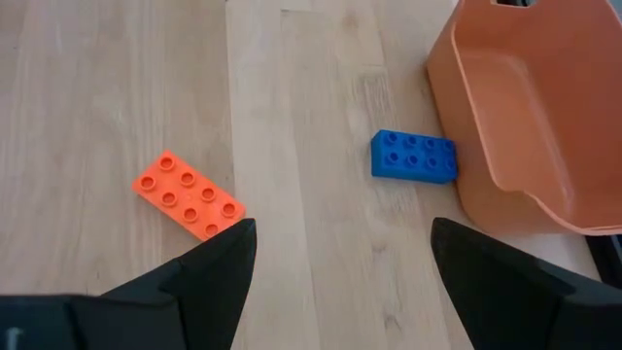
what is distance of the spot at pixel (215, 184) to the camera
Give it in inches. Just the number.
7.7
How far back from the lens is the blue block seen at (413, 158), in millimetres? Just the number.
235
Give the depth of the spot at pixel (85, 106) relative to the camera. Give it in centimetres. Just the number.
21.0
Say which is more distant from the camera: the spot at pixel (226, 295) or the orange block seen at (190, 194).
orange block seen at (190, 194)
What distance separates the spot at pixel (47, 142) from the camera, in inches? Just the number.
7.8
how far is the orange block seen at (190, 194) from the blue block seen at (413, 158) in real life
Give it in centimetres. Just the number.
15.8
